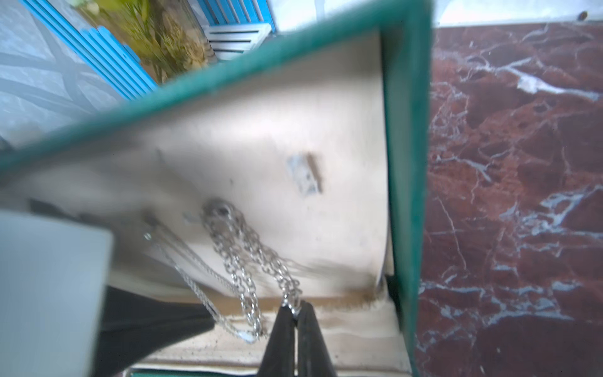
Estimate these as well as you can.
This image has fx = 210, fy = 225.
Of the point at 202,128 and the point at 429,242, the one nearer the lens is the point at 202,128.
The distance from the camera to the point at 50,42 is 0.408 m.
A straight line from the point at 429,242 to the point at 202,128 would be 0.219 m long.
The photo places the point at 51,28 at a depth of 0.333 m.
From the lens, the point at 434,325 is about 0.177 m away.
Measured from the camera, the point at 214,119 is 0.063 m away.
